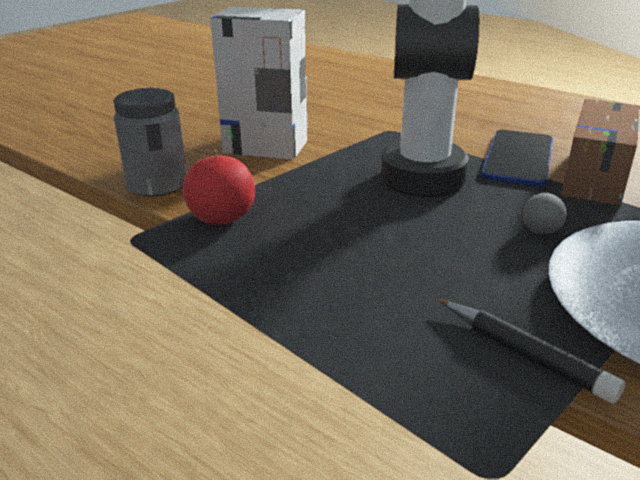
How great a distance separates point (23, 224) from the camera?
2112 millimetres

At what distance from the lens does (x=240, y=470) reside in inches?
48.84

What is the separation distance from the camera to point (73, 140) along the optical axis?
0.854m

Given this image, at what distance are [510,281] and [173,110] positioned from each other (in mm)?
394

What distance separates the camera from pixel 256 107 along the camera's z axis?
30.18 inches

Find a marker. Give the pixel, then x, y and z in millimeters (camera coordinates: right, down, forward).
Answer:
(541, 352), at (160, 81, 451)

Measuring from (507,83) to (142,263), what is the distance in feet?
4.080

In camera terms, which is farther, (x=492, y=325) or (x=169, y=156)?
(x=169, y=156)

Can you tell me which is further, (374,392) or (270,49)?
(270,49)

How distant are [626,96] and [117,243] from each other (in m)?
2.667

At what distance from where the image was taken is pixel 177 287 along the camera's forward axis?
178.6 centimetres

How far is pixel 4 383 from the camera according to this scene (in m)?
1.457

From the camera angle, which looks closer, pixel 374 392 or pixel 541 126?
pixel 374 392

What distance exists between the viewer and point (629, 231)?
1.964 feet

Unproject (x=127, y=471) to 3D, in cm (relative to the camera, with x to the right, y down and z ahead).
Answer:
(-38.3, 46.0, 124.1)

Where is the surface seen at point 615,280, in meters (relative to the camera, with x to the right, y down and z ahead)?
(0.259, 0.036, 0.548)

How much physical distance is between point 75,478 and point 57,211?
1203mm

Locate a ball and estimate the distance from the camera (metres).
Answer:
(544,214), 0.600 metres

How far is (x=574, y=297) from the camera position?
0.508 metres
